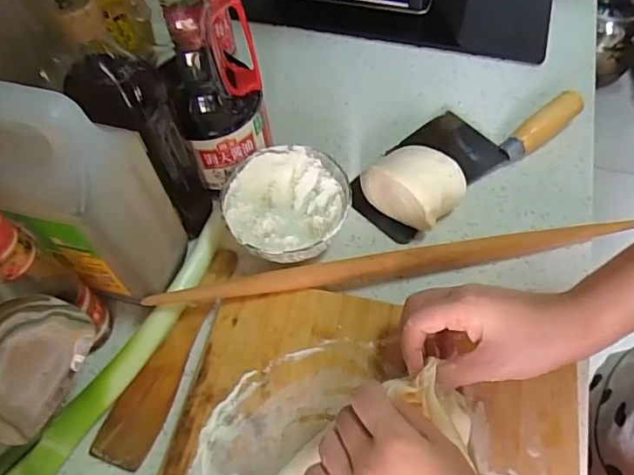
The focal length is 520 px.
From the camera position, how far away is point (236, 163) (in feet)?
1.660

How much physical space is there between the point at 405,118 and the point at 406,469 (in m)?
0.412

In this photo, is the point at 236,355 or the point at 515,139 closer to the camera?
the point at 236,355

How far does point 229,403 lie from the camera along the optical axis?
0.418m

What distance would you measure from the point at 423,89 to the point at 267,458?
449mm

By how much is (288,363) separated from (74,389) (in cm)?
18.8

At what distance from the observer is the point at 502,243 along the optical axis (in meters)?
0.479

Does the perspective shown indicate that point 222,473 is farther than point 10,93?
Yes

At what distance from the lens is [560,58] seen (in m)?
0.627

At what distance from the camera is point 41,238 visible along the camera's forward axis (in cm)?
39.8

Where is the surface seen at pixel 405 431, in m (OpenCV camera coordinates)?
(0.053, 0.115, 0.305)

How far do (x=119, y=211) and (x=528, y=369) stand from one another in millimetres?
309

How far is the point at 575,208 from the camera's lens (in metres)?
0.517

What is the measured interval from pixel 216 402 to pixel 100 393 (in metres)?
0.100

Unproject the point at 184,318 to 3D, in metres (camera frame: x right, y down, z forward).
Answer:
(-0.122, 0.075, 0.477)

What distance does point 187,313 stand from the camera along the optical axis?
0.479 m

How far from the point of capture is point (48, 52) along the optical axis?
1.435 ft

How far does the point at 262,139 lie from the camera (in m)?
0.513

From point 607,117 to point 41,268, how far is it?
5.790 feet

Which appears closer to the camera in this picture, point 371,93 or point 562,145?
point 562,145

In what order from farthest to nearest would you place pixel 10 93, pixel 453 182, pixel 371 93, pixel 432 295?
pixel 371 93
pixel 453 182
pixel 432 295
pixel 10 93

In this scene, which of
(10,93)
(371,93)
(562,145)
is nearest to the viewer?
(10,93)

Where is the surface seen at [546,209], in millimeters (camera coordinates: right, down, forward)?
(231, -28, 520)
